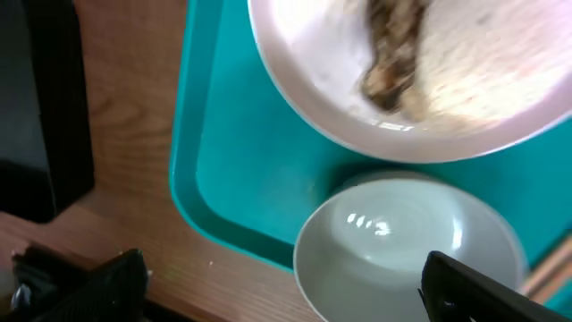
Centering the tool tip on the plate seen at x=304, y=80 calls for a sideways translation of 12 mm right.
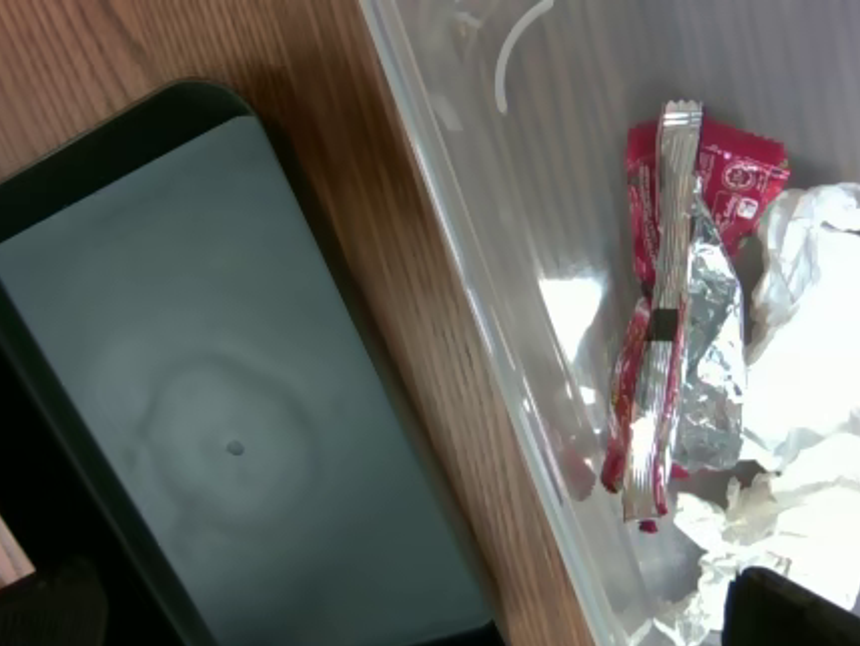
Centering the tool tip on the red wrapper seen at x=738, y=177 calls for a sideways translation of 97 mm right.
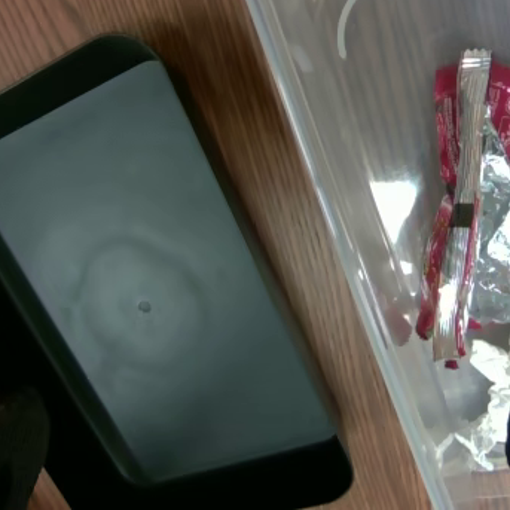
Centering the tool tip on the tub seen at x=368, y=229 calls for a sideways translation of 49 mm right.
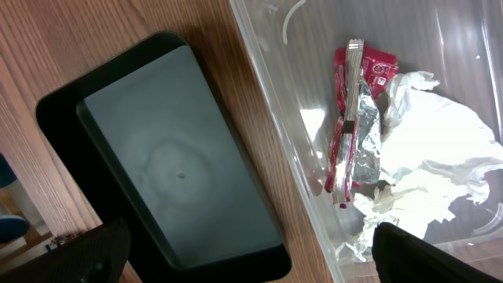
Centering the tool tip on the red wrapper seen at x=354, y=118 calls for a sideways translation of 78 mm right.
